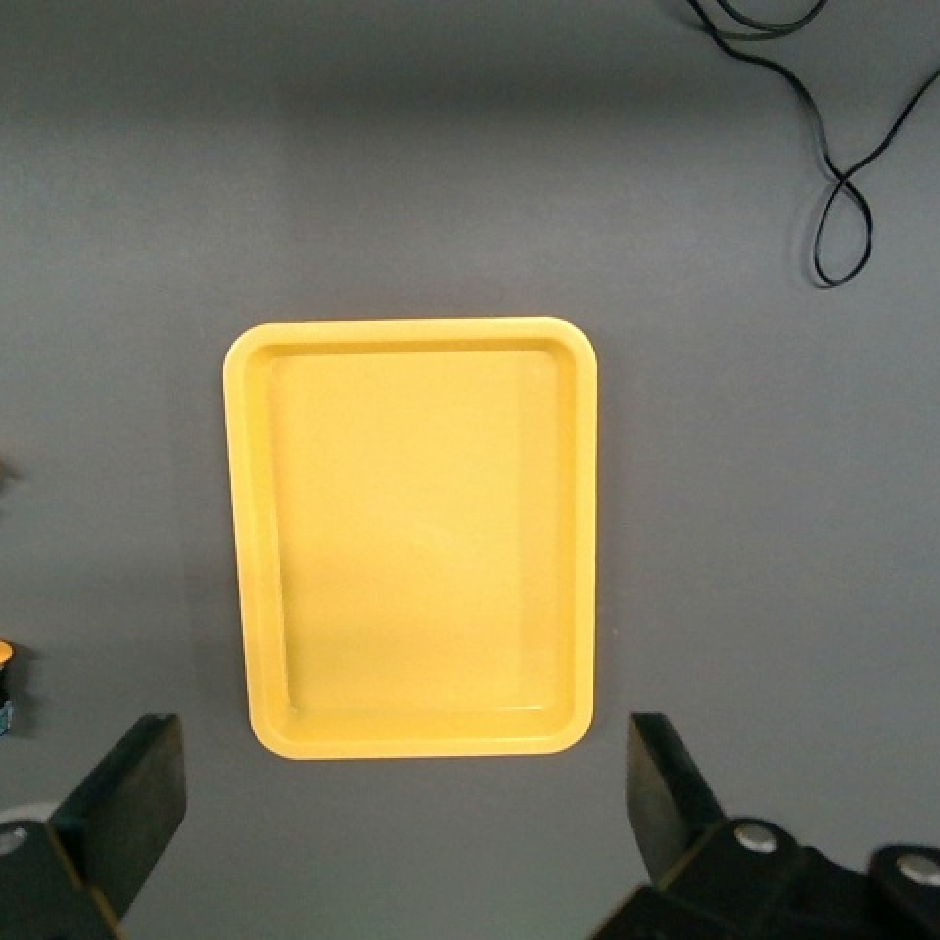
For the yellow tray at pixel (410, 537), is its width over 20 cm? Answer in JSON.

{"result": true}

